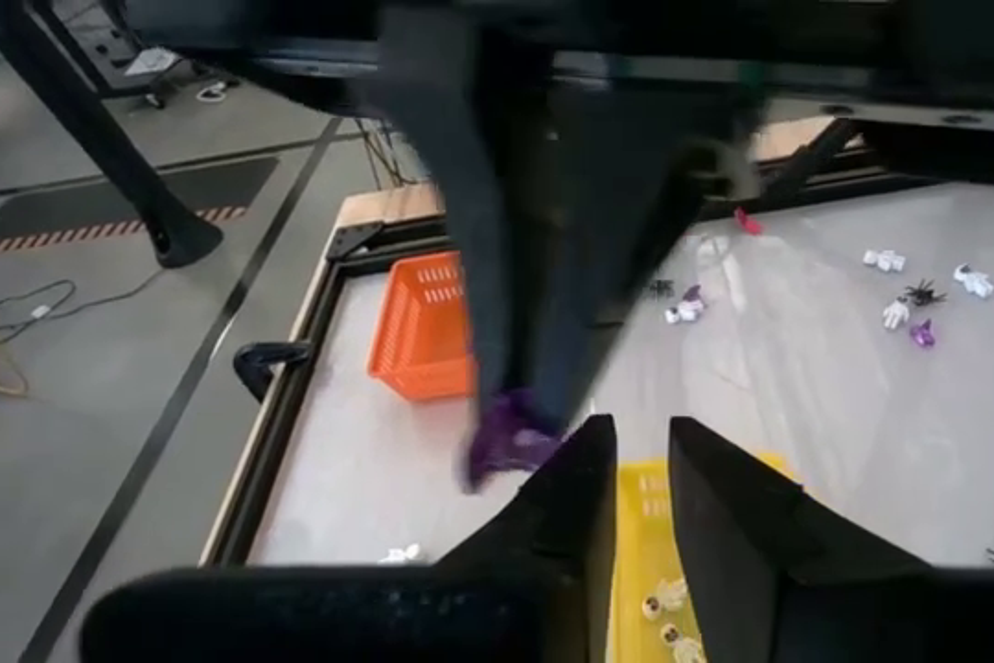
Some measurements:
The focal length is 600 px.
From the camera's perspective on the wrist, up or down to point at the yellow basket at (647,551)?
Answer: down
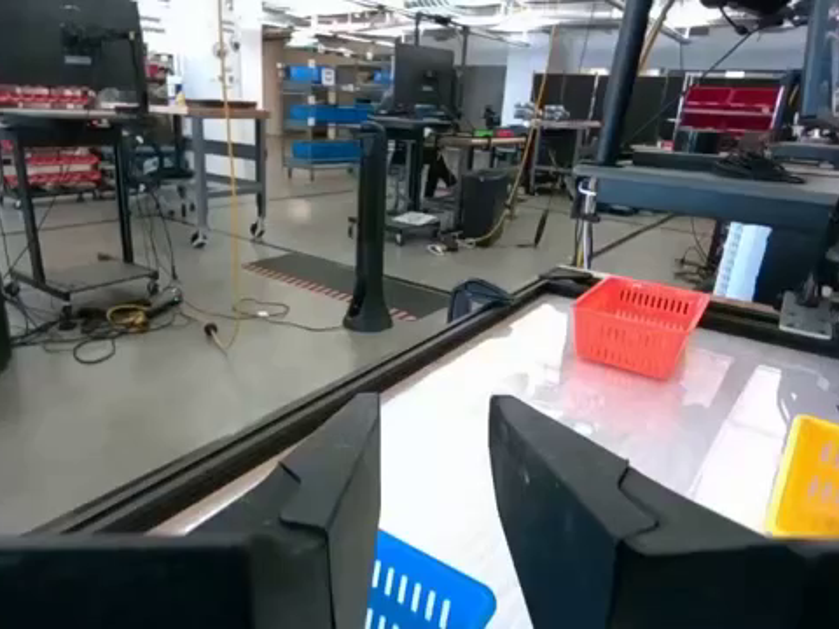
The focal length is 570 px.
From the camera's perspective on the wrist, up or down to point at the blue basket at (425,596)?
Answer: down
